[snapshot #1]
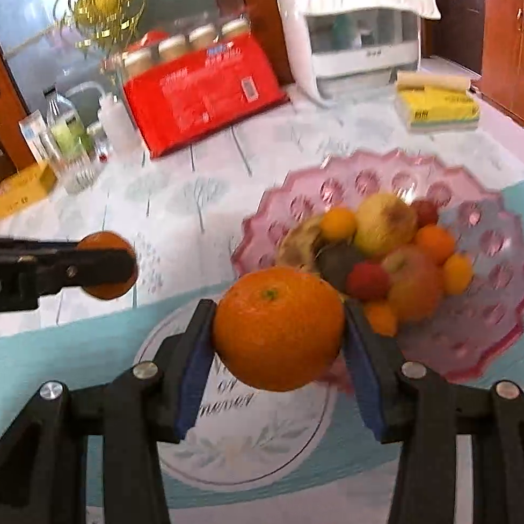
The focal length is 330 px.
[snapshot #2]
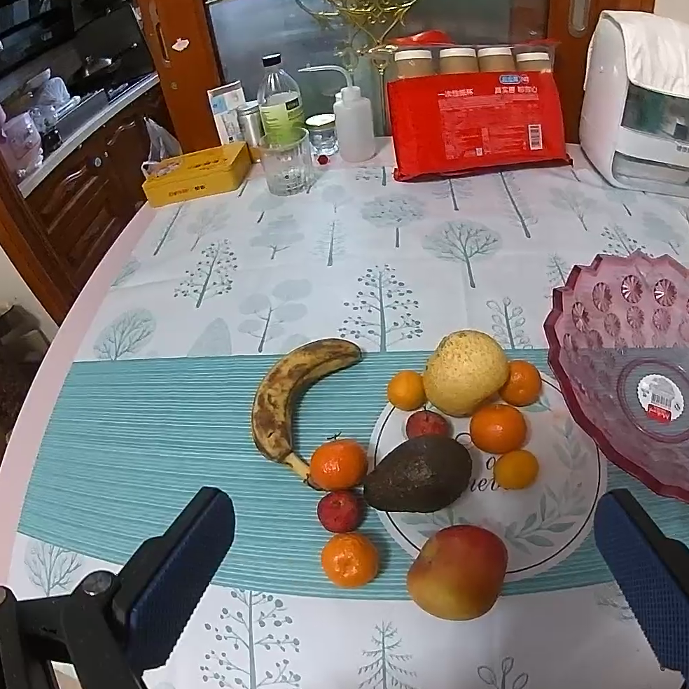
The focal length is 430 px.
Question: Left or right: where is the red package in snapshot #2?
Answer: Right.

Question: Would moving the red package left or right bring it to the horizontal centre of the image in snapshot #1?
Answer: Right.

